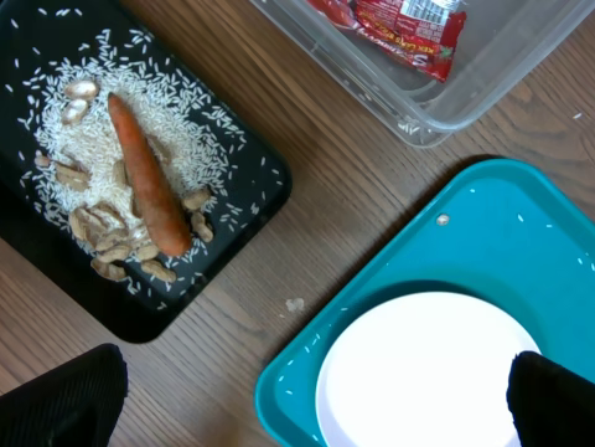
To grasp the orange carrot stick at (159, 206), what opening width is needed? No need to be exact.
I'd say 2 cm.

